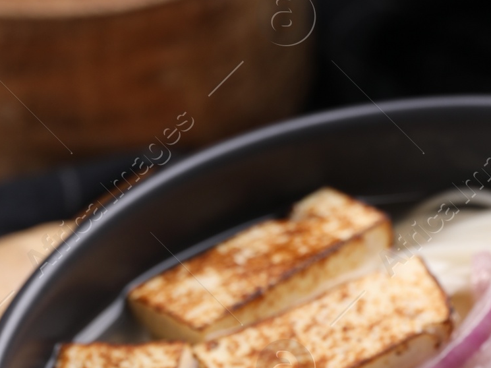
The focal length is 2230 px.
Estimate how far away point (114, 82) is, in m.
0.502
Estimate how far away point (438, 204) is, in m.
0.437
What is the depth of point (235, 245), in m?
0.418
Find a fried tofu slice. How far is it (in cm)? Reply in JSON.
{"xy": [262, 268], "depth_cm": 41.2}
